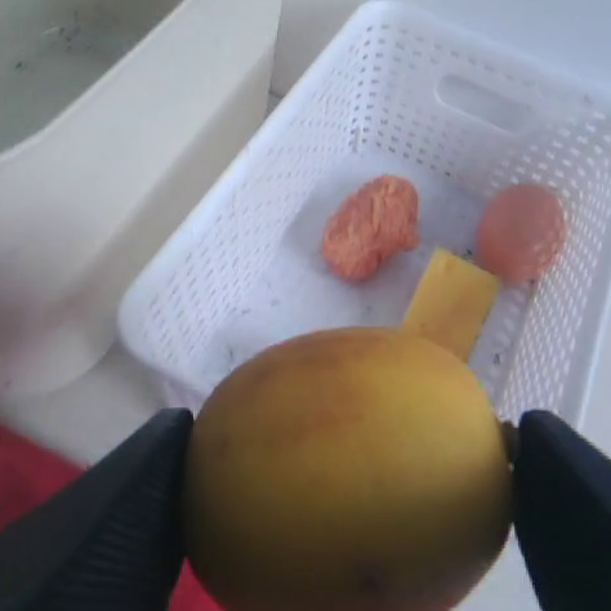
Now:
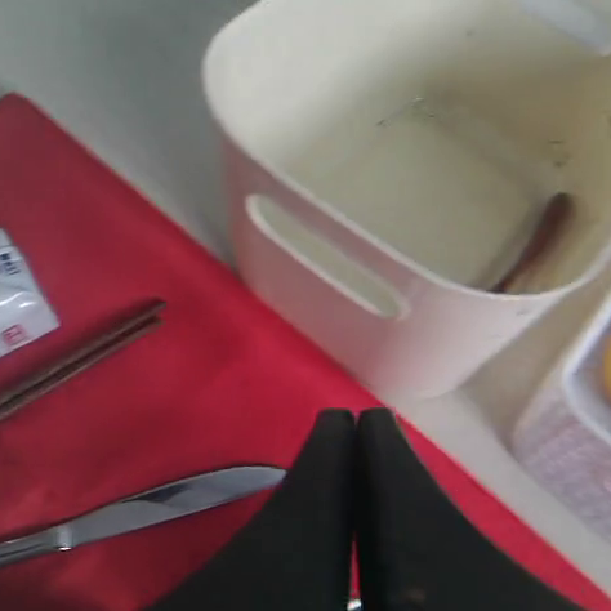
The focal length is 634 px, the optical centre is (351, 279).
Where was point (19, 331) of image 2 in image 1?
out of view
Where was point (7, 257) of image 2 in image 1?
out of view
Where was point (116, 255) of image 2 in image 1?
out of view
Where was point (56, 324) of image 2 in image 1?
out of view
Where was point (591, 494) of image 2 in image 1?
hidden
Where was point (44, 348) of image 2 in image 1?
out of view
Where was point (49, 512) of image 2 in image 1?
out of view
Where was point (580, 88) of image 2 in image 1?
out of view
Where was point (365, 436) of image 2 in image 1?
on the gripper
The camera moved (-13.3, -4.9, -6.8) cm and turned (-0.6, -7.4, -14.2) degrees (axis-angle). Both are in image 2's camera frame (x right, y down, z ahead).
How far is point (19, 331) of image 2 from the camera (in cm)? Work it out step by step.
Same point in image 1: out of view, so can't triangulate
Estimated depth ≈ 30.4 cm
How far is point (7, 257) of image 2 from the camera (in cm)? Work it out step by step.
Same point in image 1: out of view, so can't triangulate
Estimated depth ≈ 29.6 cm
